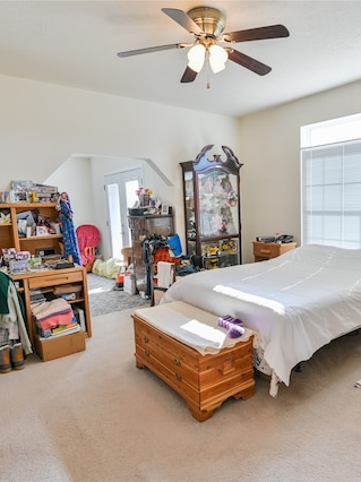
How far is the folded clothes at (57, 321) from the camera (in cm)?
306.9
